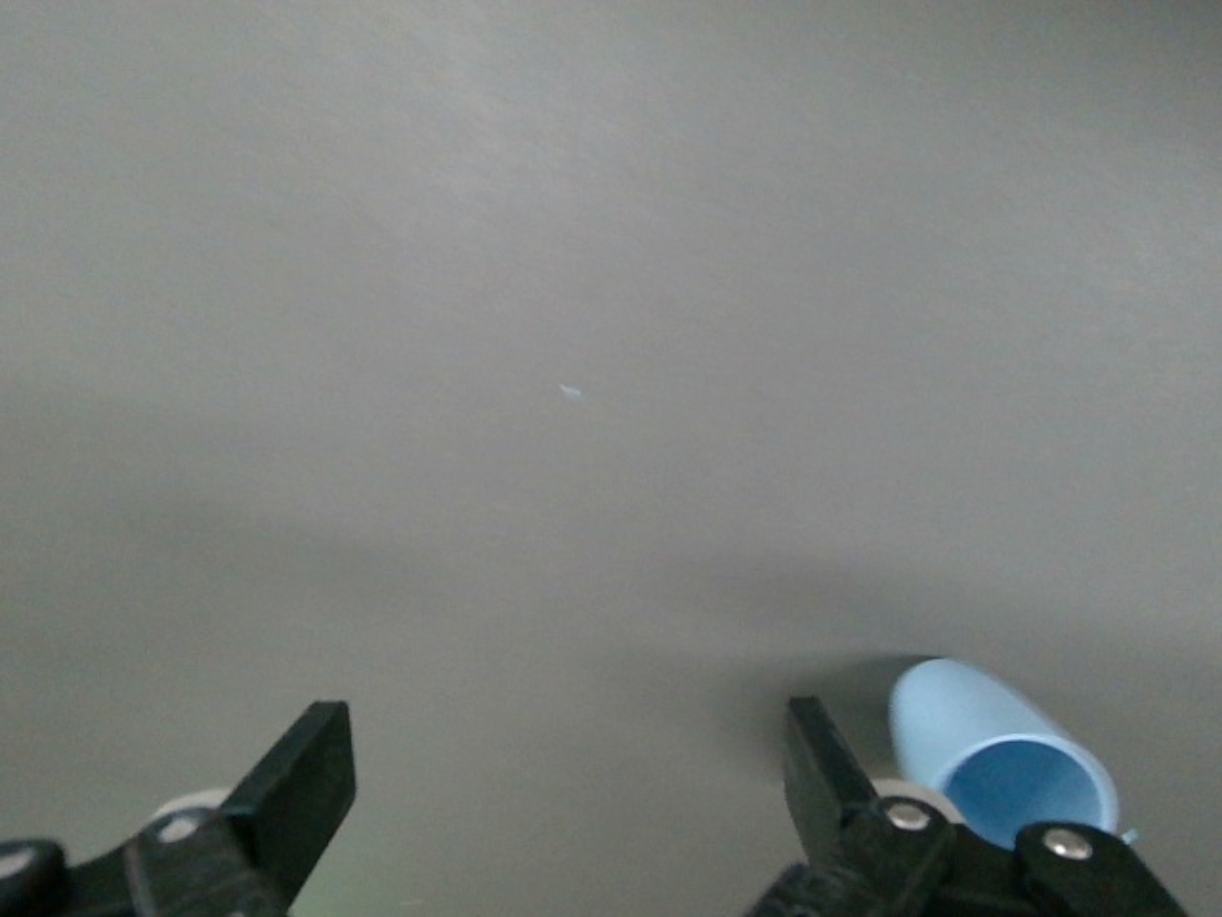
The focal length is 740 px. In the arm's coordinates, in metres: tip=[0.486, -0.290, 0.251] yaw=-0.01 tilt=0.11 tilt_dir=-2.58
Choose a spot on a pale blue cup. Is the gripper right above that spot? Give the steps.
Pale blue cup: pixel (969, 736)
Where the gripper would land: (643, 508)
Error right in the picture ≈ 0.154 m
Error up in the picture ≈ -0.090 m
Picture right, in the arm's axes = (cos(yaw), sin(yaw)) = (cos(-0.01), sin(-0.01)) = (1.000, -0.010)
Picture up, in the arm's axes = (-sin(yaw), cos(yaw)) = (0.010, 1.000)
Move = error right × picture right + error up × picture up = 0.154 × (1.000, -0.010) + (-0.090) × (0.010, 1.000) = (0.153, -0.092) m
Target = tip + move = (0.486, -0.290) + (0.153, -0.092) = (0.639, -0.382) m
Distance to move = √(0.153² + (-0.092)²) = 0.179 m
Lined up (within 0.02 m)? 0.179 ≥ 0.02, so no
